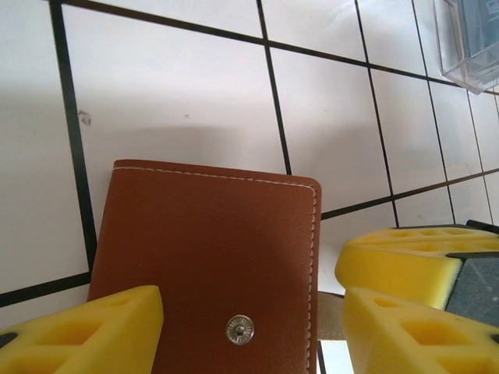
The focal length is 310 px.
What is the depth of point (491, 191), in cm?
35.3
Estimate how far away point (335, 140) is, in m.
0.193
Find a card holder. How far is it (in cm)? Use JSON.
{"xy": [210, 249], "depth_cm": 9.8}
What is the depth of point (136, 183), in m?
0.098
